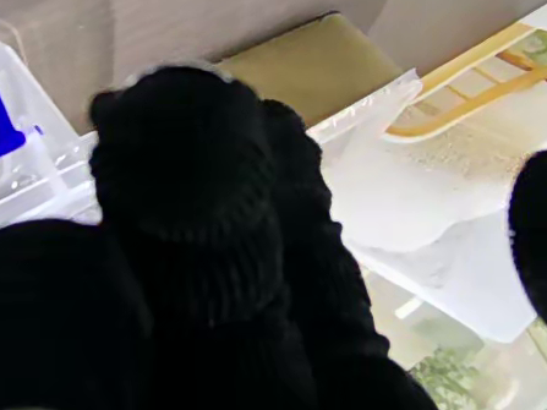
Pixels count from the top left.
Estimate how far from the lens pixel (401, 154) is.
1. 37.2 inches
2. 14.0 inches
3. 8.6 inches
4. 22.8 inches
4.

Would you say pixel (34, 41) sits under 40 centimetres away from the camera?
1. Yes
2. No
1.

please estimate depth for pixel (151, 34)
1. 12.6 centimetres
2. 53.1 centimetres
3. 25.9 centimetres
3.

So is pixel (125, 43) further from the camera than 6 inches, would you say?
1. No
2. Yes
2.

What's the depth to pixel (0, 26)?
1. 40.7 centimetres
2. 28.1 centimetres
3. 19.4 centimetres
3.

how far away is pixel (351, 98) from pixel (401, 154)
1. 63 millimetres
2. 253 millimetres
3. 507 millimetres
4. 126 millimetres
2.

